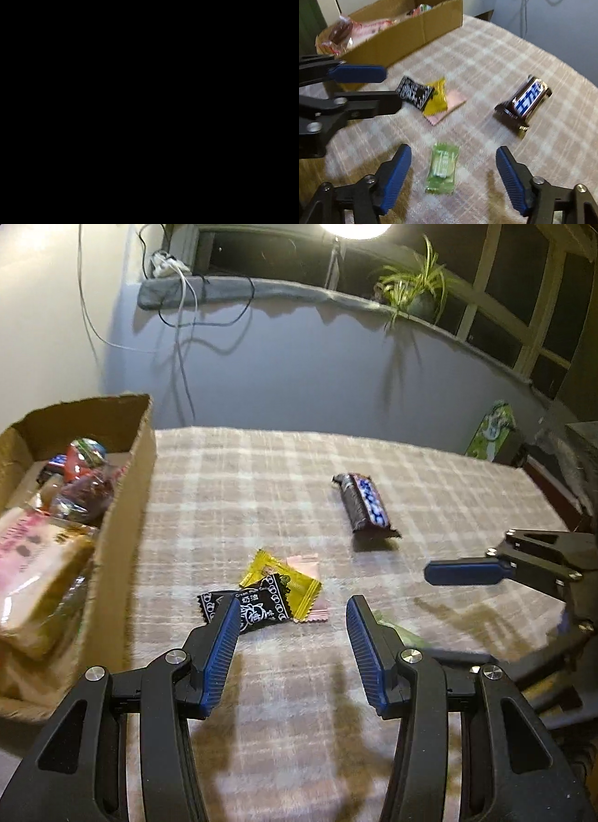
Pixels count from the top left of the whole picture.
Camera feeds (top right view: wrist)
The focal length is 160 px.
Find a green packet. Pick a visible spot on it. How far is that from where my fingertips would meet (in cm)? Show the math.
Where the fingertips would meet: pixel (453, 150), depth ≈ 12.9 cm
Green packet: pixel (443, 168), depth ≈ 13.7 cm
Forward = object depth - fingertip depth = 13.7 - 12.9 = 0.8 cm
Right of the fingertips ≈ -0.9 cm
Down from the fingertips ≈ 1.9 cm
Distance = sqrt(forward^2 + right^2 + down^2) = sqrt(0.8^2 + (-0.9)^2 + 1.9^2) = 2.2 cm
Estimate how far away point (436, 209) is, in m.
0.12
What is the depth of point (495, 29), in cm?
27.7
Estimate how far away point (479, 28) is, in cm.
28.1
